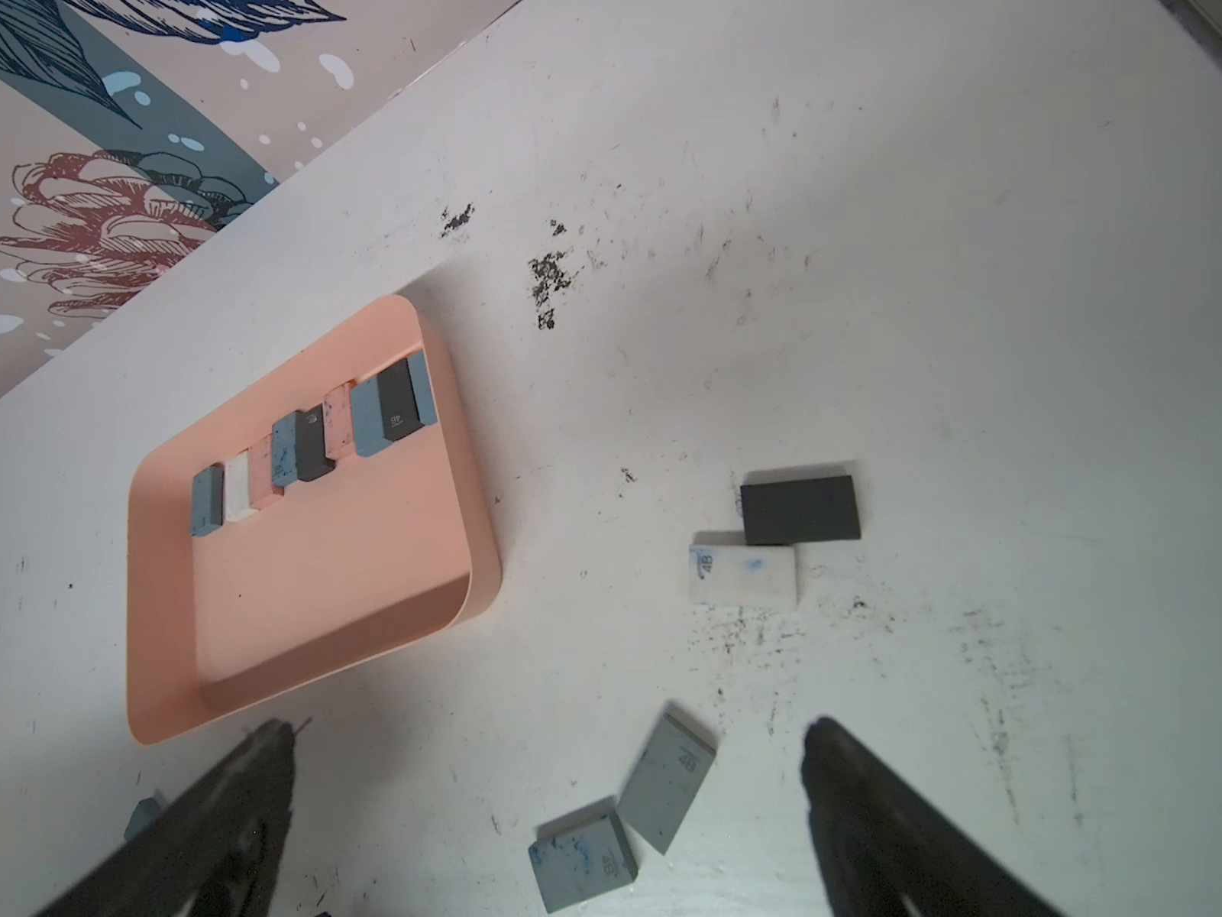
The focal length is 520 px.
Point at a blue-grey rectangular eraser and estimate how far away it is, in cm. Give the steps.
Position in the image: (209, 479)
Endpoints: (206, 534), (208, 468)
Apparent size = sqrt((208 - 206)^2 + (534 - 468)^2) = 66 px
True size ≈ 4.7 cm
Depth = focal length * true size / apparent size = 520 * 4.7 / 66 = 37.0 cm
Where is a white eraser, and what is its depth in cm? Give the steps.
Position in the image: (738, 575)
Endpoints: (690, 576), (796, 578)
Apparent size = sqrt((796 - 690)^2 + (578 - 576)^2) = 106 px
True size ≈ 4.3 cm
Depth = focal length * true size / apparent size = 520 * 4.3 / 106 = 21.1 cm
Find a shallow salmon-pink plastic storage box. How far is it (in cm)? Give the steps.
Position in the image: (362, 565)
Endpoints: (233, 398), (340, 670)
Apparent size = sqrt((340 - 233)^2 + (670 - 398)^2) = 292 px
True size ≈ 18.7 cm
Depth = focal length * true size / apparent size = 520 * 18.7 / 292 = 33.3 cm
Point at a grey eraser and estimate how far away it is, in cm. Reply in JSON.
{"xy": [586, 857], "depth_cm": 22.7}
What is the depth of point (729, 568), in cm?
22.7
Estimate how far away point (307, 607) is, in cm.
33.6
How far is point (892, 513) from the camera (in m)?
0.214
